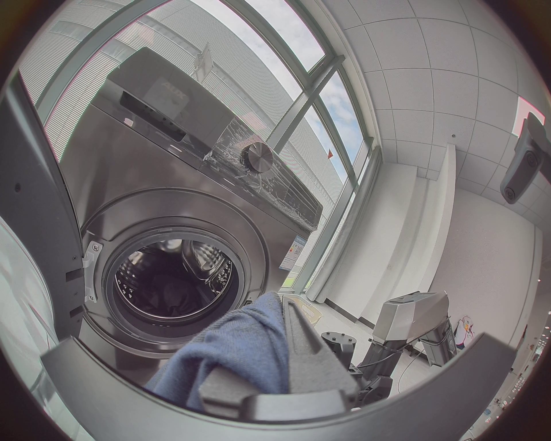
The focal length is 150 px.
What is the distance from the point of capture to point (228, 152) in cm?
23.2

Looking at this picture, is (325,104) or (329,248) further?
(329,248)

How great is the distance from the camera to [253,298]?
0.401m

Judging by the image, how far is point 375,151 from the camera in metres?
2.242

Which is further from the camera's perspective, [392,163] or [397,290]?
[392,163]

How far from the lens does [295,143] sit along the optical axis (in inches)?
50.70

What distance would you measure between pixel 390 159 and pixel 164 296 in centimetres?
344.3

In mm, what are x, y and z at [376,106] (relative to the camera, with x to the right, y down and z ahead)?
(1380, -1554, 1485)

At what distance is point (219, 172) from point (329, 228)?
2.085 m

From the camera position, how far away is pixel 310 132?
1.358m

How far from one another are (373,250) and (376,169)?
4.802 feet

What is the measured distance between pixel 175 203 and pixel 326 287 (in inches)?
93.97

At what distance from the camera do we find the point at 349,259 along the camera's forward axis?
2.308 metres

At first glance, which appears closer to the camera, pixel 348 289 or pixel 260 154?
pixel 260 154

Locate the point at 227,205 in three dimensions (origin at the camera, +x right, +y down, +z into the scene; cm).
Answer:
(-9.0, -2.7, 27.3)

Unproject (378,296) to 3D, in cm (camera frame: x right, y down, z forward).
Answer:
(167.4, 125.5, 196.9)

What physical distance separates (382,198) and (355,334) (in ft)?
7.297

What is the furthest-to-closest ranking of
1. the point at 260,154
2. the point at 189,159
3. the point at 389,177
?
the point at 389,177, the point at 260,154, the point at 189,159

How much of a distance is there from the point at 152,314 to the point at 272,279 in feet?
1.186

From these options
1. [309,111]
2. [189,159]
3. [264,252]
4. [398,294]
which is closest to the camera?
[189,159]

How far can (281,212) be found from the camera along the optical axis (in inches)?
13.96

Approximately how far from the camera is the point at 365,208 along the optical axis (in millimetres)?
2371

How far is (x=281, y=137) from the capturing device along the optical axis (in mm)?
1031
